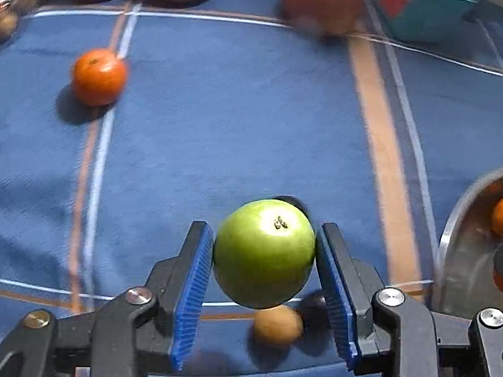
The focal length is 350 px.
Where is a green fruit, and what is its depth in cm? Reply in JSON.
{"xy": [265, 245], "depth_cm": 11.3}
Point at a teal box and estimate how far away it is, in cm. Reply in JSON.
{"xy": [421, 3], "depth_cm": 28.8}
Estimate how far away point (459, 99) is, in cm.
30.9
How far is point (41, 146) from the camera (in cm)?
20.2
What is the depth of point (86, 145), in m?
0.210
